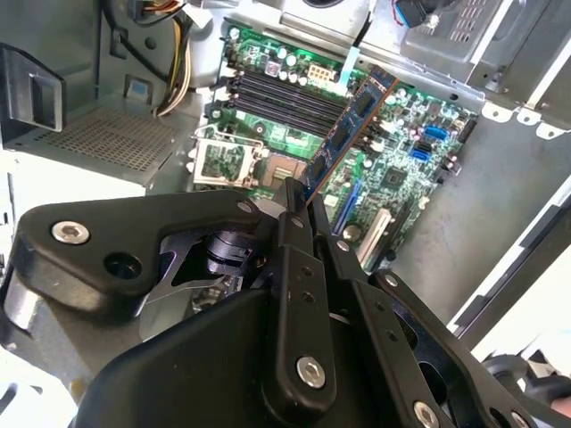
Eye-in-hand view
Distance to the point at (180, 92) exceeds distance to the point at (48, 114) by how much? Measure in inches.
4.8 inches

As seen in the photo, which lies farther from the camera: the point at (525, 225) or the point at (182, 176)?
the point at (182, 176)

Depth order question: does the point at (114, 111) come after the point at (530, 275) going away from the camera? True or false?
true

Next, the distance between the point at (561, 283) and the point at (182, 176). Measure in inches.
20.3 inches

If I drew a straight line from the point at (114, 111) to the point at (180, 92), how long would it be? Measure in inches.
2.3 inches

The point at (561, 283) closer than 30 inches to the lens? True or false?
true

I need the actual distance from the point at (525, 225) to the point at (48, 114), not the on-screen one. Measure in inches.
12.6 inches

